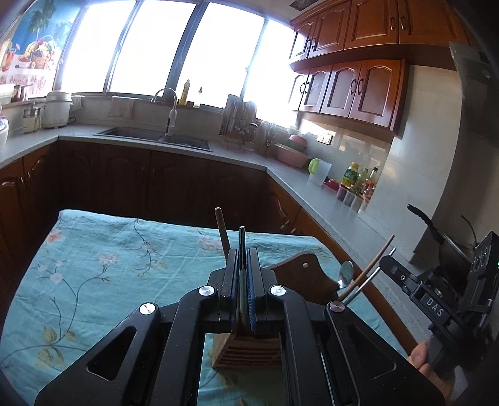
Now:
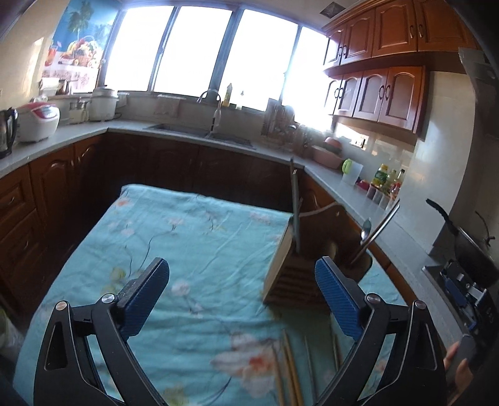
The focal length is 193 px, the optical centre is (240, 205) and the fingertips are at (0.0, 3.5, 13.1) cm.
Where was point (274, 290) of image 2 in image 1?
[221, 361]
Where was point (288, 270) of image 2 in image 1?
[234, 349]
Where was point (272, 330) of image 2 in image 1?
[226, 400]
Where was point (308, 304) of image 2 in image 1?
[271, 366]
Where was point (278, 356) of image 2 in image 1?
out of view
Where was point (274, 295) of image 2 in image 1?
[223, 363]
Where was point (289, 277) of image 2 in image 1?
[237, 354]
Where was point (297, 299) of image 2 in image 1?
[253, 365]
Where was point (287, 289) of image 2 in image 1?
[238, 360]
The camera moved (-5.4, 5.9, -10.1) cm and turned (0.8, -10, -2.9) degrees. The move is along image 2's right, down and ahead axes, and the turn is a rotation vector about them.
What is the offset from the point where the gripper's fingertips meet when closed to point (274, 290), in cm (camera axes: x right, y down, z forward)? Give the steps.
Same point in image 1: (221, 361)
Lens distortion: too large to triangulate
Estimated depth ≈ 27.8 cm
Right of the camera ≈ 5.3 cm
Down from the camera ≈ 13.4 cm
Offset = (right, down, depth) - fingertips = (5.3, 13.4, 27.8) - (0.0, 3.5, 13.1) = (5.3, 9.9, 14.7) cm
If I closed now, would that point be between the fingertips? no
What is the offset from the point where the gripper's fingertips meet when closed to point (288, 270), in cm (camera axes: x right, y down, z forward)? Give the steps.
Same point in image 1: (234, 349)
Lens distortion: too large to triangulate
Estimated depth ≈ 25.7 cm
Right of the camera ≈ 6.8 cm
Down from the camera ≈ 9.3 cm
Offset = (right, down, depth) - fingertips = (6.8, 9.3, 25.7) - (0.0, 3.5, 13.1) = (6.8, 5.8, 12.6) cm
If I closed now, would that point be between the fingertips? no
